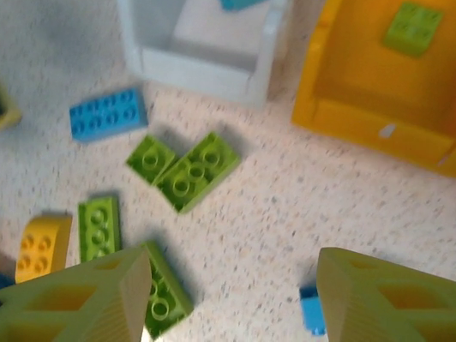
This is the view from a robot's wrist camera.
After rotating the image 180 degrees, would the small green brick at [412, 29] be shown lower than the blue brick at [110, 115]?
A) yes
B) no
A) yes

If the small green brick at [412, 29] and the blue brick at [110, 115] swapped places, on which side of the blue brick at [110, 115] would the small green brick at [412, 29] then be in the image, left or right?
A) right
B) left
B) left

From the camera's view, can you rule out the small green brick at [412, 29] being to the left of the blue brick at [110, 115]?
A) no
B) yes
B) yes

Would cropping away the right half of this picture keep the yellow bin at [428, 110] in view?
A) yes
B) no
B) no

